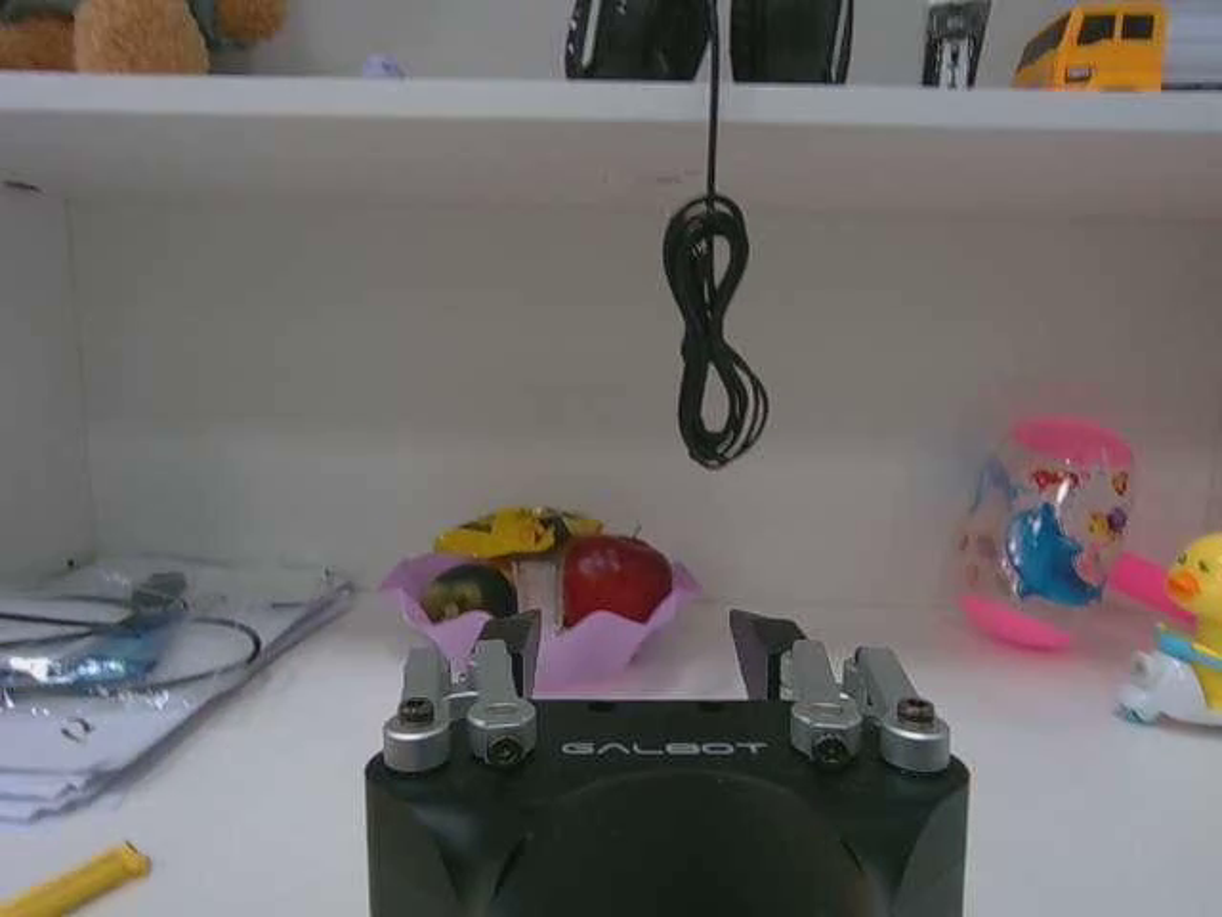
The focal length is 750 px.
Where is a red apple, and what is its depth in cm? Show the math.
Location: (615, 575)
Edges: (560, 583), (672, 574)
Apparent span = sqrt((672 - 560)^2 + (583 - 574)^2) = 112 px
True span: about 7.8 cm
Depth = focal length * true span / apparent span = 750 * 7.8 / 112 = 52.2 cm
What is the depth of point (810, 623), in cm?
59.9
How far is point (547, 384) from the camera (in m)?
0.625
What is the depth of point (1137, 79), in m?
0.451
